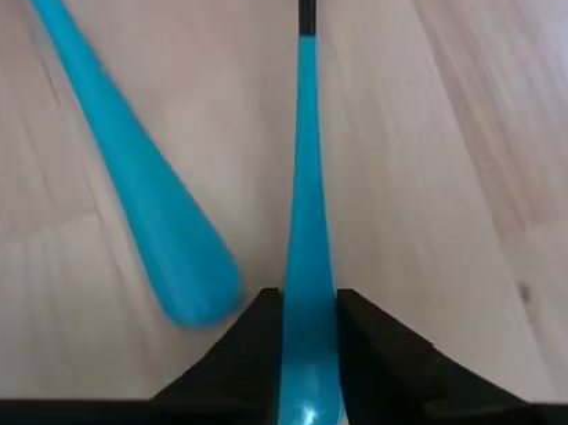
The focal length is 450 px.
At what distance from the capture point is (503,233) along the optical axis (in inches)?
4.00

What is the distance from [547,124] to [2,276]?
0.12m

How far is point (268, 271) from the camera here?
0.308 ft

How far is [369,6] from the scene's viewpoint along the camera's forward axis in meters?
0.10

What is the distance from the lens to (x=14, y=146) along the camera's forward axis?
88mm

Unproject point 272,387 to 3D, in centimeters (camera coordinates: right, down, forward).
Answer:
(-0.2, 2.6, 6.5)

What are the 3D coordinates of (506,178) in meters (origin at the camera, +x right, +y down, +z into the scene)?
(0.049, -0.007, 0.100)

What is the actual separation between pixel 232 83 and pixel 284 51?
0.041ft

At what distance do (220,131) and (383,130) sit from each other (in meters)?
0.03

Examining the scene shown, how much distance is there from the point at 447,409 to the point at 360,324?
30mm

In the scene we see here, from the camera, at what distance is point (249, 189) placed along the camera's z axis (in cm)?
9.2

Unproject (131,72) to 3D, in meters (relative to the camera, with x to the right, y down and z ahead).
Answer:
(-0.031, -0.028, 0.090)

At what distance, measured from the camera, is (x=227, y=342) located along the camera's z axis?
74mm

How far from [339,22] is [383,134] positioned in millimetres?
25

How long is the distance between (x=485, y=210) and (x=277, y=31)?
59 mm

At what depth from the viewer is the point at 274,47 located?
93mm

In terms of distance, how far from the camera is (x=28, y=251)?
0.286 feet

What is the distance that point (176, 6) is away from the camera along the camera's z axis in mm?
91
